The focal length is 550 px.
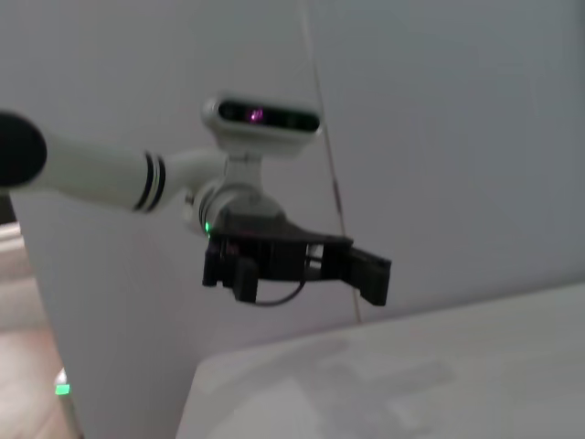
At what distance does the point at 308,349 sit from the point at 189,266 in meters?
0.192

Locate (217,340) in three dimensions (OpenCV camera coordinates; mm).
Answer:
(-112, 164, 759)

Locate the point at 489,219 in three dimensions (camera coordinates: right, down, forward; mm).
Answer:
(257, -1, 749)

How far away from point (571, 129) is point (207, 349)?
1.858ft

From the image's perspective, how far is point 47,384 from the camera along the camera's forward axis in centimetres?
195.8

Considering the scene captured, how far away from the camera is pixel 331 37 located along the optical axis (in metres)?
0.688

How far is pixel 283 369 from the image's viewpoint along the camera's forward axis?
2.247 ft

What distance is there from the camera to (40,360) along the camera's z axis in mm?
2170

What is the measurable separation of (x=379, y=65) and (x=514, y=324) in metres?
0.366

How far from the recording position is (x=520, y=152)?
2.407 feet

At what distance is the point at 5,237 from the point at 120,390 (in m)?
1.945

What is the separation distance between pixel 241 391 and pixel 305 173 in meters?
0.278

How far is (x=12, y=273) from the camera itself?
2.440 m

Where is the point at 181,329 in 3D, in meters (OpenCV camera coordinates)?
(-0.158, 0.147, 0.747)

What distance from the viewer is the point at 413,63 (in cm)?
70.3

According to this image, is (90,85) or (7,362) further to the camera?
(7,362)

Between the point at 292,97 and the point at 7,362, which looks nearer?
the point at 292,97

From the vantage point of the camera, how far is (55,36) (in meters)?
0.653

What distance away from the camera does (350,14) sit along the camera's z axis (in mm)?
686

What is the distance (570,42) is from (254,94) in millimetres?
411

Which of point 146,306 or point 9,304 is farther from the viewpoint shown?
point 9,304
